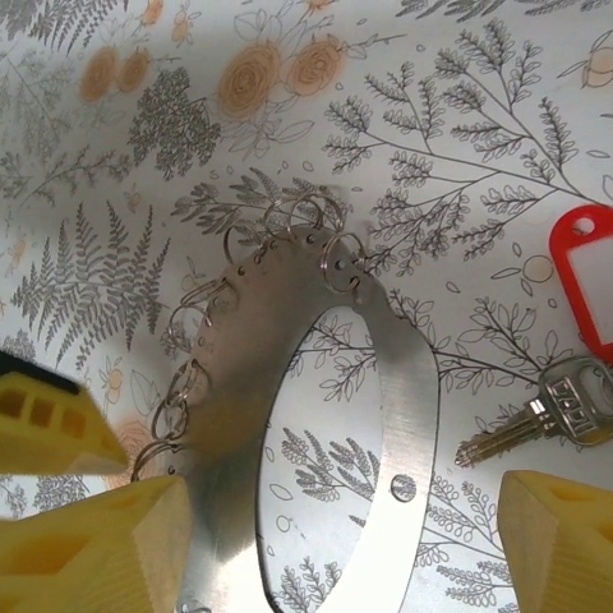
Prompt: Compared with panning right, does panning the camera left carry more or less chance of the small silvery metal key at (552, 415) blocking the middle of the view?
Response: less

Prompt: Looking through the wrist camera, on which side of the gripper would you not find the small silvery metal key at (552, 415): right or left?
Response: left

